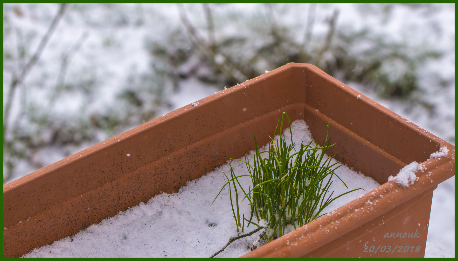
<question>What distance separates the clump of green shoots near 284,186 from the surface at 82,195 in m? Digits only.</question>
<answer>0.160</answer>
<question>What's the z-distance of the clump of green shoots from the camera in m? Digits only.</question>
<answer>0.548</answer>
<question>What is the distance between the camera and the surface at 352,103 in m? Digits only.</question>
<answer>0.604</answer>
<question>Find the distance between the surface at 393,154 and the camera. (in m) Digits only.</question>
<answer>0.588</answer>
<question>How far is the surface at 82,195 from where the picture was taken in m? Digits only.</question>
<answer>0.566</answer>
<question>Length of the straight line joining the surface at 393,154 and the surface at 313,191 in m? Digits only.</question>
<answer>0.083</answer>
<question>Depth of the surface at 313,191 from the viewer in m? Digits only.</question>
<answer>0.554</answer>
